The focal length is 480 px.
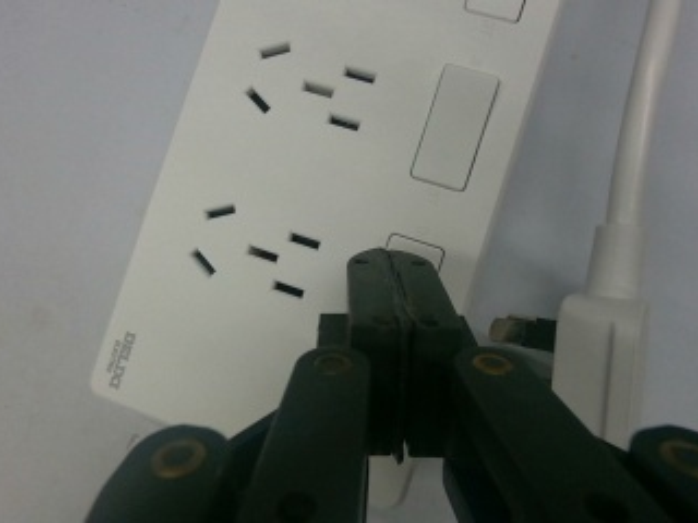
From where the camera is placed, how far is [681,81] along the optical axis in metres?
0.133

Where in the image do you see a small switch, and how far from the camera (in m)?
[417, 247], 0.115 m

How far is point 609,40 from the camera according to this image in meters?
0.136

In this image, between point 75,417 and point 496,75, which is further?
point 75,417

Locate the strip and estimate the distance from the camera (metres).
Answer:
[319, 153], 0.119 metres

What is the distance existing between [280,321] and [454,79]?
7.3cm

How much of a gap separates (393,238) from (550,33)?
6.3 centimetres

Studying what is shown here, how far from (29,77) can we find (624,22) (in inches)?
7.39

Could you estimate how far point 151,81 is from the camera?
0.151m

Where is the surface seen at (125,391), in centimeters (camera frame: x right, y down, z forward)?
(-5.8, 3.4, 12.2)

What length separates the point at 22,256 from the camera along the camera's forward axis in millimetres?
154

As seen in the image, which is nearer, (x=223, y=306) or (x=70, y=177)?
(x=223, y=306)

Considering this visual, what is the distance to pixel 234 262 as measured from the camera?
4.69 inches

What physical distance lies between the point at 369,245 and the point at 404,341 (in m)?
0.044

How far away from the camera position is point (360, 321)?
0.076 metres

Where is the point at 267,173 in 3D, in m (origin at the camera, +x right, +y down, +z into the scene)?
(-0.021, -0.022, 0.120)

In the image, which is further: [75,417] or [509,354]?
[75,417]

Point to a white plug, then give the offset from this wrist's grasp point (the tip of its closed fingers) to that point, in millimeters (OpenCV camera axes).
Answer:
(603, 354), offset (47, 13, -11)

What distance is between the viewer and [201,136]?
12.2 cm

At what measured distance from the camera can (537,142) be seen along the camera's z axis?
13.7cm
